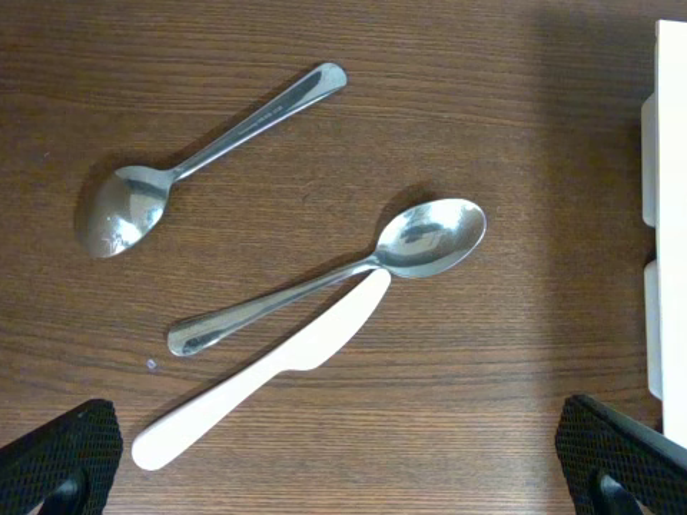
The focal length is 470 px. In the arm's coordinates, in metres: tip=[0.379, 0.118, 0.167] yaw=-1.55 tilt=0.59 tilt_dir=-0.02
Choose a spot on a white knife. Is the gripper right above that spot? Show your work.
White knife: pixel (171, 435)
Spot straight below the gripper: (329, 358)
Offset right in the image ≈ -0.088 m
Offset up in the image ≈ -0.043 m
Image right, in the arm's axes = (cos(yaw), sin(yaw)) = (cos(-1.55), sin(-1.55)) = (0.021, -1.000)
Image up, in the arm's axes = (-sin(yaw), cos(yaw)) = (1.000, 0.021)
Move = offset right × image right + offset up × image up = -0.088 × (0.021, -1.000) + (-0.043) × (1.000, 0.021) = (-0.045, 0.087) m
Goal = tip + move = (0.379, 0.118) + (-0.045, 0.087) = (0.334, 0.205) m
Length of the move = √((-0.045)² + 0.087²) = 0.098 m
Lined up (within 0.02 m)? 0.098 ≥ 0.02, so no
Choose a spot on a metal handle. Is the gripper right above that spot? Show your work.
Metal handle: pixel (322, 80)
Spot straight below the gripper: (329, 358)
Offset right in the image ≈ -0.007 m
Offset up in the image ≈ 0.168 m
Image right, in the arm's axes = (cos(yaw), sin(yaw)) = (cos(-1.55), sin(-1.55)) = (0.021, -1.000)
Image up, in the arm's axes = (-sin(yaw), cos(yaw)) = (1.000, 0.021)
Move = offset right × image right + offset up × image up = -0.007 × (0.021, -1.000) + 0.168 × (1.000, 0.021) = (0.168, 0.011) m
Goal = tip + move = (0.379, 0.118) + (0.168, 0.011) = (0.547, 0.129) m
Length of the move = √(0.168² + 0.011²) = 0.168 m
Lined up (within 0.02 m)? 0.168 ≥ 0.02, so no
